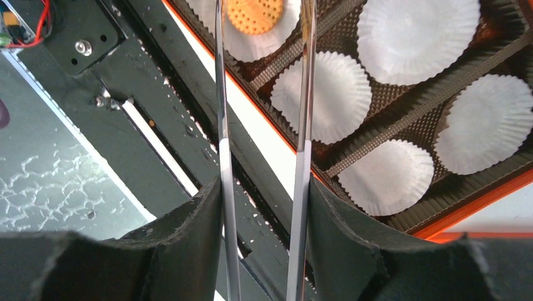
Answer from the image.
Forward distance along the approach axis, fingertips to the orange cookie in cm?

15.5

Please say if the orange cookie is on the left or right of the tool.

left

